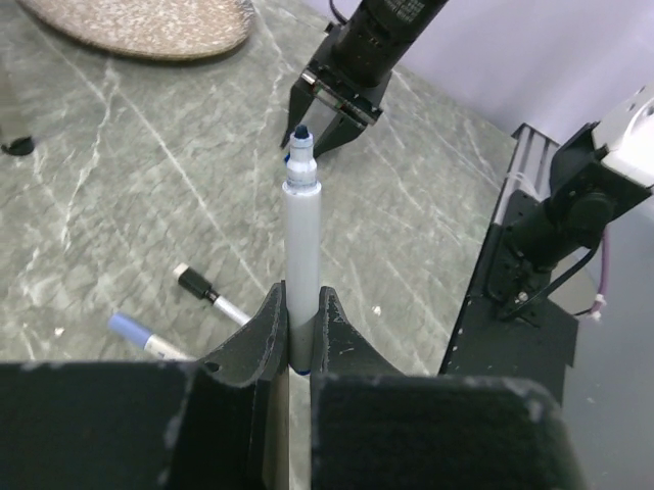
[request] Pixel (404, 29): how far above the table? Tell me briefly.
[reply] It's 16.3 cm up.
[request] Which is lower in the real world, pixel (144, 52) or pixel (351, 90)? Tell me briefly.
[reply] It's pixel (144, 52).
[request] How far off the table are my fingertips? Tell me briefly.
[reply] I'd estimate 16.7 cm.
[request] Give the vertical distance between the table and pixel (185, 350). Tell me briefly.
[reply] Its height is 0.0 cm.
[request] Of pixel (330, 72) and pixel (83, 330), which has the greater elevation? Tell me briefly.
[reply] Pixel (330, 72) is higher.
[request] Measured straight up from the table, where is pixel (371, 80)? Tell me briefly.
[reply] It's 10.8 cm up.
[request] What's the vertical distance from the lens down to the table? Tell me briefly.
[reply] It's 29.4 cm up.
